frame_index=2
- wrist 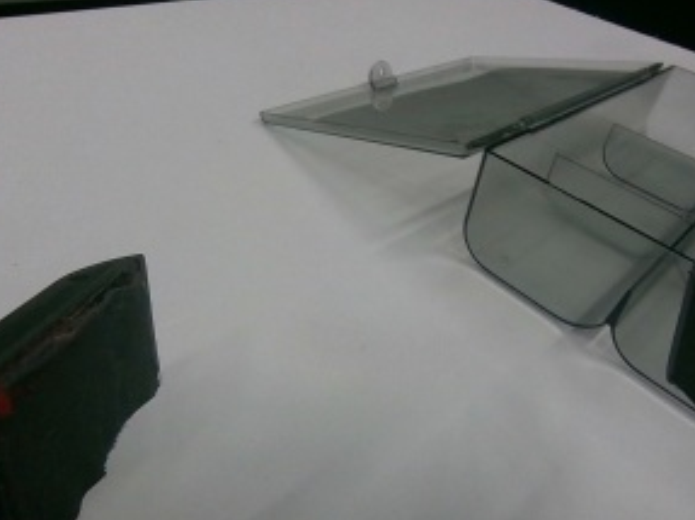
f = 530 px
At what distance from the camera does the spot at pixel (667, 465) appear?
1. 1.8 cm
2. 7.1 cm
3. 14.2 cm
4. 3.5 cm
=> 3
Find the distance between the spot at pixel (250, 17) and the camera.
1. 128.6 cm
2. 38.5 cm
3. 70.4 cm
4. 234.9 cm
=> 2
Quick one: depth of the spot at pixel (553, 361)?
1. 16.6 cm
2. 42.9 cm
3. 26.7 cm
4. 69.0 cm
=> 1
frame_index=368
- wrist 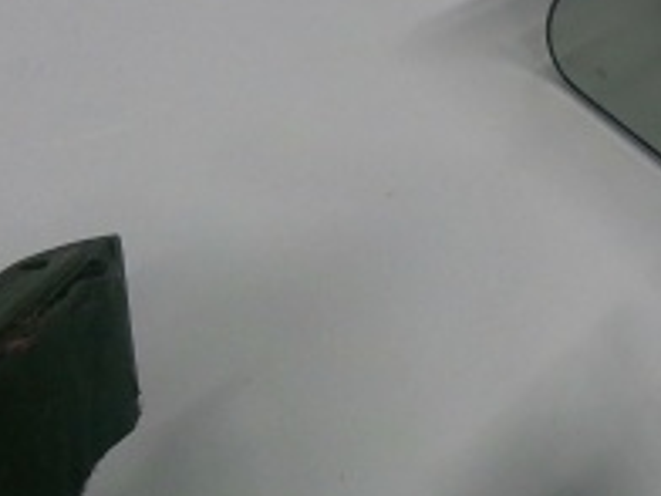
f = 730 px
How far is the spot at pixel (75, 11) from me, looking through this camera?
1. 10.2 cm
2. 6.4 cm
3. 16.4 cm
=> 3
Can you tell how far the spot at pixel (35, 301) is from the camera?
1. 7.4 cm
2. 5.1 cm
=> 1
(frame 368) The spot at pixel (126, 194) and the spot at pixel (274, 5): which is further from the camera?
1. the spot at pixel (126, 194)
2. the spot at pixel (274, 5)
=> 2
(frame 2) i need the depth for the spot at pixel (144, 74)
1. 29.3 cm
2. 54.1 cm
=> 1
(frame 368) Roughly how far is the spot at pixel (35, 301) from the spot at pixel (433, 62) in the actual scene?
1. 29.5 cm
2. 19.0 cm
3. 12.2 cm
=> 3
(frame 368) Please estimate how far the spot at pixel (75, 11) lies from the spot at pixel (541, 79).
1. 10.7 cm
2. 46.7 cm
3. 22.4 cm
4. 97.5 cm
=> 1
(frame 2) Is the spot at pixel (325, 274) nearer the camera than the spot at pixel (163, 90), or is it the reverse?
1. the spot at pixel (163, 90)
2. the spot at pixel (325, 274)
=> 2
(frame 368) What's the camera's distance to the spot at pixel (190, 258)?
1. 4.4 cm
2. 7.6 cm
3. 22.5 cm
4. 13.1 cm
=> 4
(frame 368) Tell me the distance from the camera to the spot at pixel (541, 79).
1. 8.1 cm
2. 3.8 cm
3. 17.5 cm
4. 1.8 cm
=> 3
